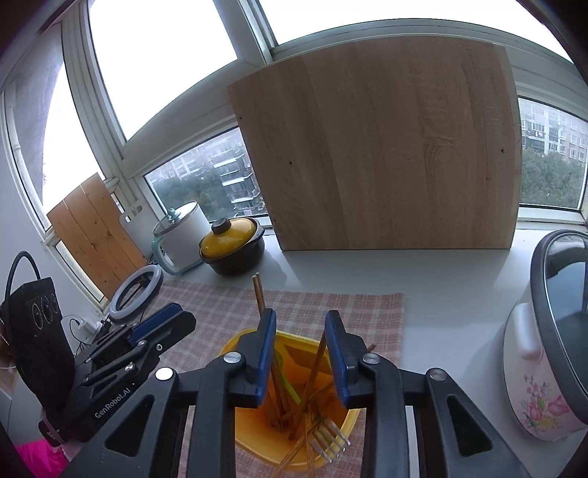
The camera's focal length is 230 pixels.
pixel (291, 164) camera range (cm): 41.7
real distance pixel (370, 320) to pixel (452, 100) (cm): 38.9
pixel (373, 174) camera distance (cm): 36.9
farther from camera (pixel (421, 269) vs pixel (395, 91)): pixel (421, 269)
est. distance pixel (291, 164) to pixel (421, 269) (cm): 32.2
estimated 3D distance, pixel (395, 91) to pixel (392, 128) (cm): 6.7
